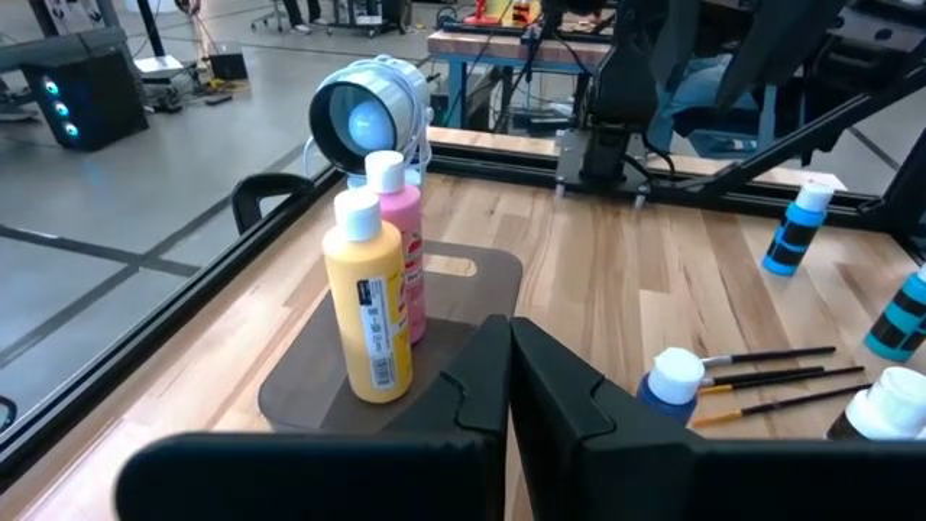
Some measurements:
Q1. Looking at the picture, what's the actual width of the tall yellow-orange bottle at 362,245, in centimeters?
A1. 4.5cm

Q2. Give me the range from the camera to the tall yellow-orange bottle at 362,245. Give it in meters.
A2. 0.285m

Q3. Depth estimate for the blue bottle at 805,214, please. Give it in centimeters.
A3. 47.9cm

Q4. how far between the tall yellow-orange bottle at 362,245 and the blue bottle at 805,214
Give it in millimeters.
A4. 458mm

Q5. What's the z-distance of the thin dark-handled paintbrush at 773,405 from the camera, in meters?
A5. 0.366m

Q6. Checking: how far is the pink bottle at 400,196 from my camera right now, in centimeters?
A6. 33.8cm

